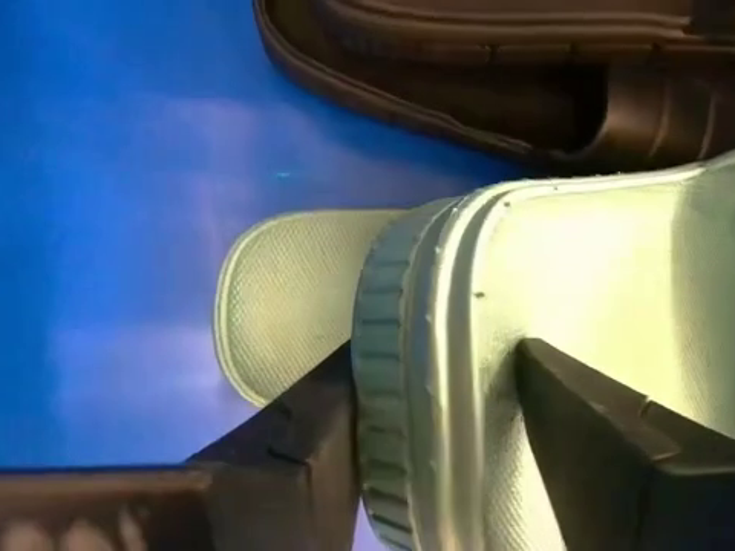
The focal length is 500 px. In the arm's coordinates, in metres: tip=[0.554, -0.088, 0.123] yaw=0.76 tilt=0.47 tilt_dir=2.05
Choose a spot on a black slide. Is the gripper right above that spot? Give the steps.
Black slide: pixel (581, 120)
Spot straight below the gripper: (398, 340)
Offset right in the image: about 0.068 m
Offset up in the image: about 0.089 m
Image right, in the arm's axes = (cos(yaw), sin(yaw)) = (cos(0.76), sin(0.76)) = (0.725, 0.689)
Image up, in the arm's axes = (-sin(yaw), cos(yaw)) = (-0.689, 0.725)
Move = offset right * image right + offset up * image up = 0.068 * (0.725, 0.689) + 0.089 * (-0.689, 0.725) = (-0.012, 0.111) m
Goal = tip + move = (0.554, -0.088) + (-0.012, 0.111) = (0.542, 0.023) m
Length of the move = sqrt((-0.012)^2 + 0.111^2) = 0.112 m
Lined up (within 0.02 m)? 0.112 >= 0.02, so no
